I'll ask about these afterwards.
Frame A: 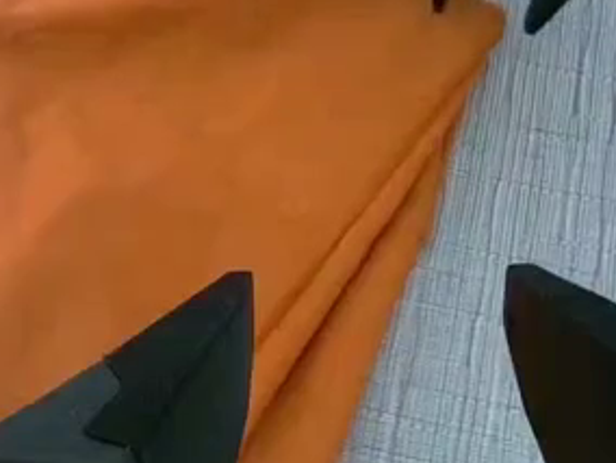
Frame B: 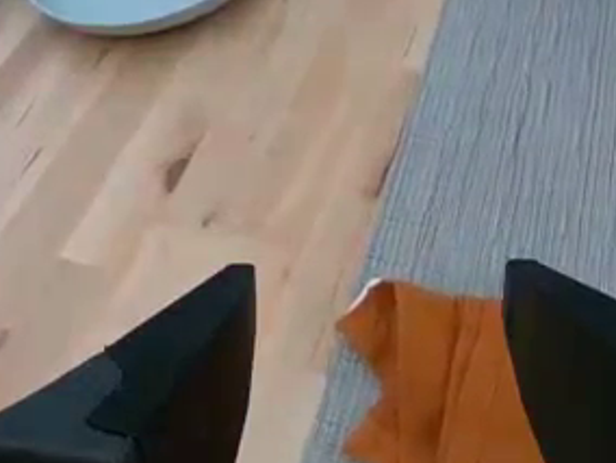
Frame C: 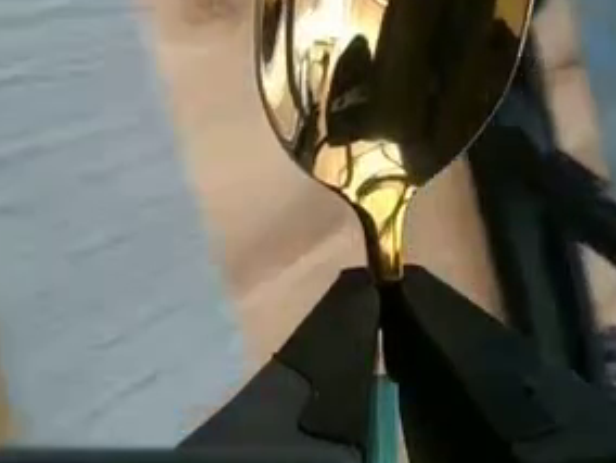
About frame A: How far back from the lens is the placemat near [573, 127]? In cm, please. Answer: 29.0 cm.
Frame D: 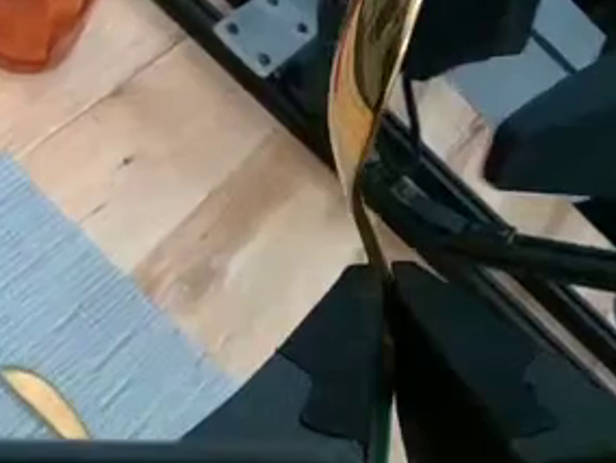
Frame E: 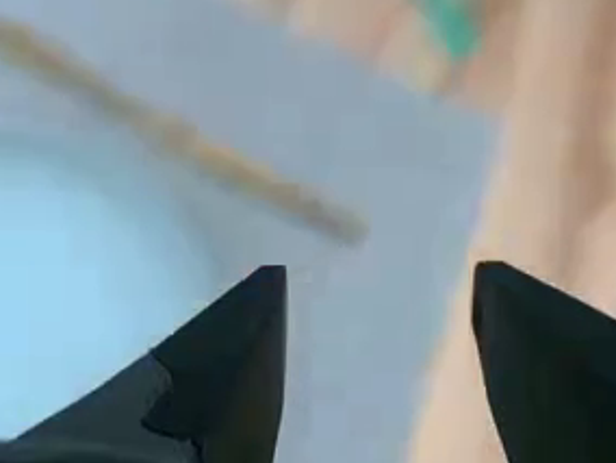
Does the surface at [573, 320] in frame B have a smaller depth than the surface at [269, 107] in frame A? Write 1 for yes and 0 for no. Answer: 1
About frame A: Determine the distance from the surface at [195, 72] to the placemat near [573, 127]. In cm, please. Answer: 15.8 cm.
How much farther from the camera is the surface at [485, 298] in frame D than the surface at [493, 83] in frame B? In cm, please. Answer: 10.9 cm.
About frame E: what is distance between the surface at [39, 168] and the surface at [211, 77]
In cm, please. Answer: 9.6 cm.
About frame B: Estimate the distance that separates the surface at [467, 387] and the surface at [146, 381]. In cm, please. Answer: 25.5 cm.
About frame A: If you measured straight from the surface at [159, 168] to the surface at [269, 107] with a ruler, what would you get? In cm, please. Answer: 5.0 cm.
